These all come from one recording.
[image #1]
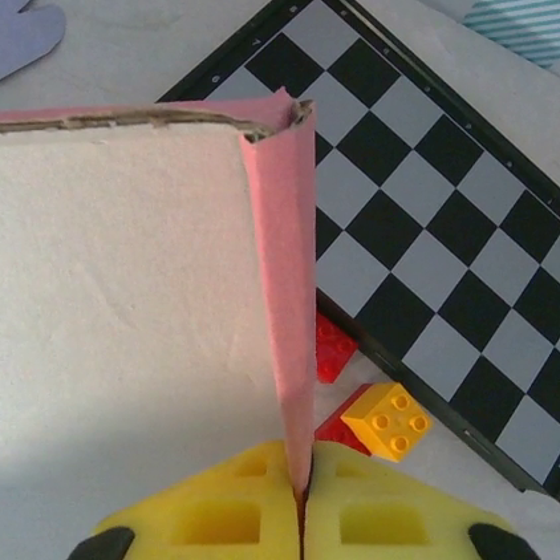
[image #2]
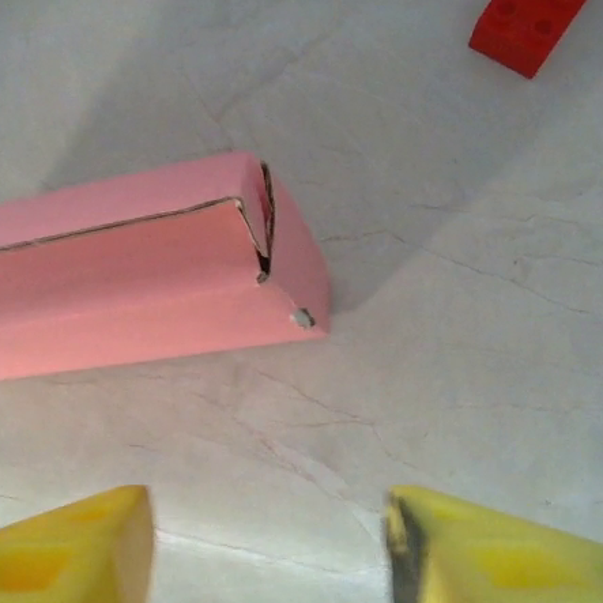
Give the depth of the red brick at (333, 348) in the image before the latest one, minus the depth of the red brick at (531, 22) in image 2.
4.9 in
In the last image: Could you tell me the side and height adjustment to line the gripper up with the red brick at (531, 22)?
right: 4.1 in; up: 3.3 in
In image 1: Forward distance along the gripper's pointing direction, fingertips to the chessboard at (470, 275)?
9.5 in
